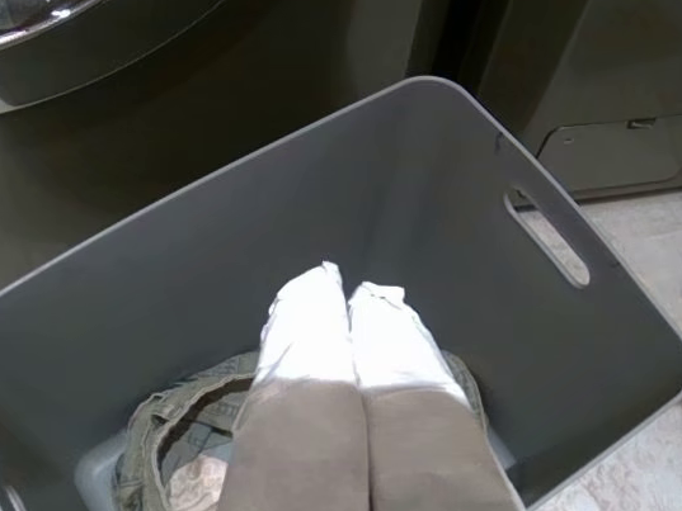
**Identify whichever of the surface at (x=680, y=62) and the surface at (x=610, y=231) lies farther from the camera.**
the surface at (x=610, y=231)

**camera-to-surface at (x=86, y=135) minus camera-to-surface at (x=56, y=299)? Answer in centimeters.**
approximately 8.9 centimetres

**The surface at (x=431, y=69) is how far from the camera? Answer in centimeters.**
approximately 68.3 centimetres

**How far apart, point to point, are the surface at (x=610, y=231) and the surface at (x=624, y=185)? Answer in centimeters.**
approximately 4.9 centimetres

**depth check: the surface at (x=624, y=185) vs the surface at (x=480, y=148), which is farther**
the surface at (x=624, y=185)

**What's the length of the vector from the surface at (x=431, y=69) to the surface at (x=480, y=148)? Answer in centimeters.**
approximately 15.2 centimetres

